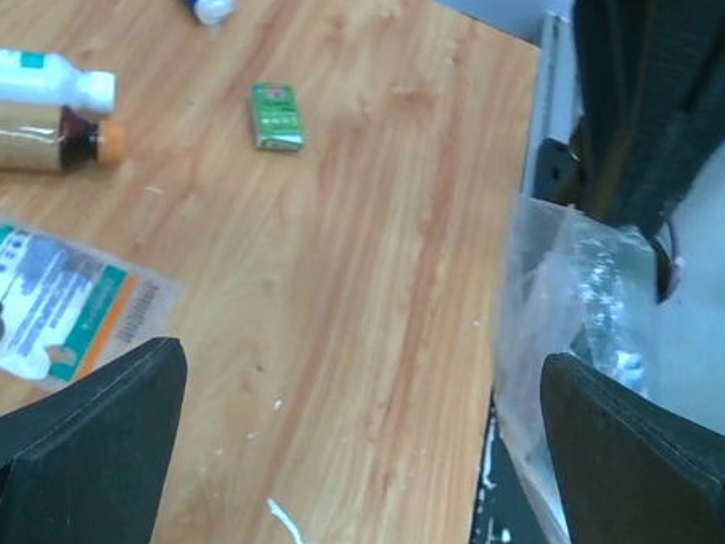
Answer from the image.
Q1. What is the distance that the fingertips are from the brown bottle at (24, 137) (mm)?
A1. 367

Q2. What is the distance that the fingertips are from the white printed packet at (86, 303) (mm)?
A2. 320

